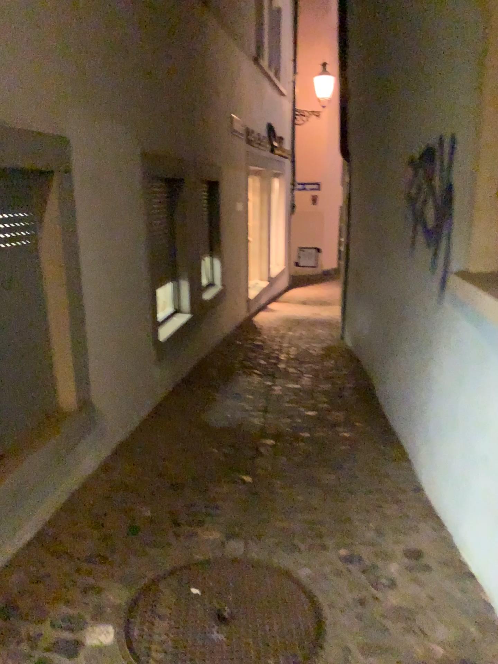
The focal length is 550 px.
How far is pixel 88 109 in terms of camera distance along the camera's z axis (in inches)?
105

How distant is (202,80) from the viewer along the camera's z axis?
15.6 feet

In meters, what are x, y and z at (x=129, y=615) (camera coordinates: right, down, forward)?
(-0.42, 1.03, 1.96)

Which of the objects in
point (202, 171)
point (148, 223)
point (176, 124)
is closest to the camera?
point (148, 223)

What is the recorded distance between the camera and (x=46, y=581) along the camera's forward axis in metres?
2.10

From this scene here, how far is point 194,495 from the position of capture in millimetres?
2807

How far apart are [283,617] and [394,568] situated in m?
0.53

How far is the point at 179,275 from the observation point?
171 inches

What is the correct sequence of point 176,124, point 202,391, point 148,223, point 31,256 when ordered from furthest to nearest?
point 202,391 → point 176,124 → point 148,223 → point 31,256

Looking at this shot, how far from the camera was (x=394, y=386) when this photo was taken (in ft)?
12.9

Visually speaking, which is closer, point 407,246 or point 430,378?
point 430,378

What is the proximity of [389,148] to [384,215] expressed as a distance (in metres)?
0.55

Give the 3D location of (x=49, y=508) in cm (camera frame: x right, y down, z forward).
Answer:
(-87, 81, 242)

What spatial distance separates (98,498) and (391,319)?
250 centimetres

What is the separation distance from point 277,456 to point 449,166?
186 centimetres

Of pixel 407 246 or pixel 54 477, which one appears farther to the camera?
pixel 407 246

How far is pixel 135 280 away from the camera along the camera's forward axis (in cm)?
339

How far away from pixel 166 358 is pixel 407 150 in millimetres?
2204

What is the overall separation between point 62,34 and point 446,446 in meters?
2.56

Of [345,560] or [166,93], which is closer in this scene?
[345,560]

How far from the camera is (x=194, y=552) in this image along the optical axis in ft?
7.68

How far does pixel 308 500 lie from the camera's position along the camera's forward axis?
109 inches

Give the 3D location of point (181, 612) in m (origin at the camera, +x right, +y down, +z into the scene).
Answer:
(-0.24, 1.04, 1.98)
